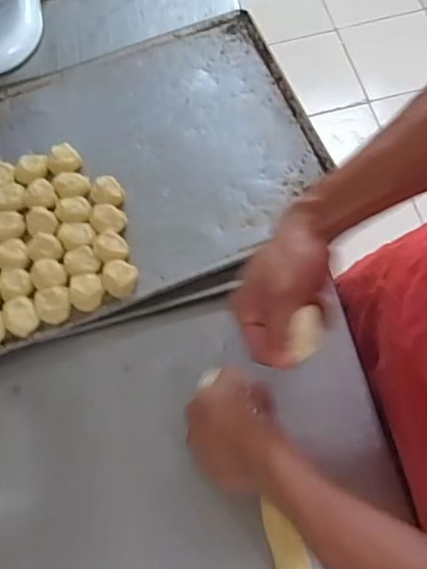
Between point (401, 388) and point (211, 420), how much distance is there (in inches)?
6.50

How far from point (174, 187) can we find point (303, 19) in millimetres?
1343

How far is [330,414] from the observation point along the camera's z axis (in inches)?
22.38

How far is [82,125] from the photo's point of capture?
658 millimetres

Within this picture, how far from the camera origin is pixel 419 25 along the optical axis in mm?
1709

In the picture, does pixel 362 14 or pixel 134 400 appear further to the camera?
pixel 362 14

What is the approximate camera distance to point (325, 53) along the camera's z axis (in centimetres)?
171.4

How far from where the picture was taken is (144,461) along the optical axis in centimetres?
58.4

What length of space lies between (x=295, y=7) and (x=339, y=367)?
4.904ft

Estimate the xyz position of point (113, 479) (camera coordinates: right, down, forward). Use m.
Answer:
(-0.103, 0.195, 0.580)

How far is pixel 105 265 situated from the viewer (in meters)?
0.574

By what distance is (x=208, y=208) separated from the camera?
0.613 m

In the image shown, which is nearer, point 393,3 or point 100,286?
point 100,286

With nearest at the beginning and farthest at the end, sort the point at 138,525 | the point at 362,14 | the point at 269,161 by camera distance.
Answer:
1. the point at 138,525
2. the point at 269,161
3. the point at 362,14

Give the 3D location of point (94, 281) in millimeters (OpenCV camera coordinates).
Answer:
(-128, -4, 577)

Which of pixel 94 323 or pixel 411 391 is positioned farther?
pixel 94 323

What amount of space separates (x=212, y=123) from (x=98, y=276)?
0.768 feet

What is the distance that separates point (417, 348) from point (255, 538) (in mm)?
242

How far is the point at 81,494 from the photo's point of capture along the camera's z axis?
1.878ft

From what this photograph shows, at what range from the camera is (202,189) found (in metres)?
0.621

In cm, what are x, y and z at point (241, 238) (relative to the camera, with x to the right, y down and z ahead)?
(3.0, -5.2, 59.9)

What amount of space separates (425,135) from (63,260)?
1.263 feet

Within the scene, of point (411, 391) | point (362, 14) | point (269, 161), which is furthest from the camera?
point (362, 14)
